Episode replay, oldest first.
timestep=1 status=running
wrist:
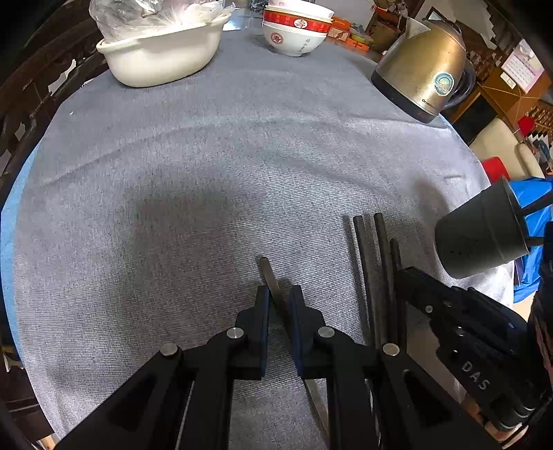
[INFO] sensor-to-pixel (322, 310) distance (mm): 133
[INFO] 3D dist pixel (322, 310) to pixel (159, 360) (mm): 104
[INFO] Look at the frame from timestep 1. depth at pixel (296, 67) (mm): 255
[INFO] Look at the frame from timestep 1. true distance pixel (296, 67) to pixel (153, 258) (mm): 330
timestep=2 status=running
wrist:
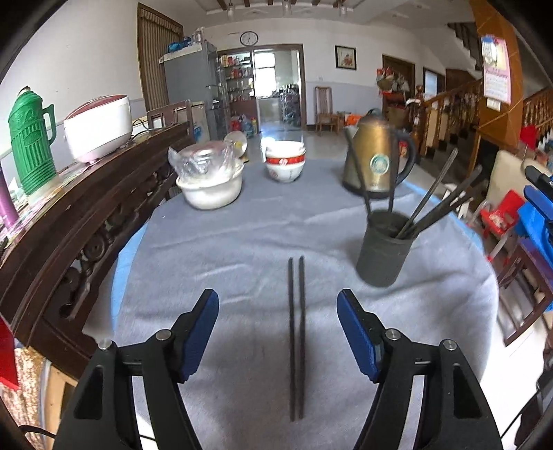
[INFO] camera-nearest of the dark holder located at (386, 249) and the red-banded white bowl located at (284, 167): dark holder
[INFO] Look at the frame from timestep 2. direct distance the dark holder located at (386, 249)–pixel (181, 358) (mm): 268
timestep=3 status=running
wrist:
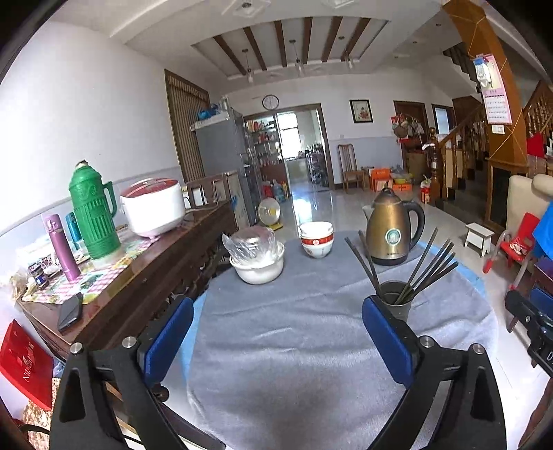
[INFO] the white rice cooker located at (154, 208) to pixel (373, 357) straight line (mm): 732
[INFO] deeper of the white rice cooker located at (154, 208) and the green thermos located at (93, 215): white rice cooker
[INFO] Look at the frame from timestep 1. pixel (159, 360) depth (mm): 58
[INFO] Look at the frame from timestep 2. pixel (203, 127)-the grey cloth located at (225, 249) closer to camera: grey cloth located at (225, 249)
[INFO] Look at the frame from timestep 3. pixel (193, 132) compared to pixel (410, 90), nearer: pixel (193, 132)
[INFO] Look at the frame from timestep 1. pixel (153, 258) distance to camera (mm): 122
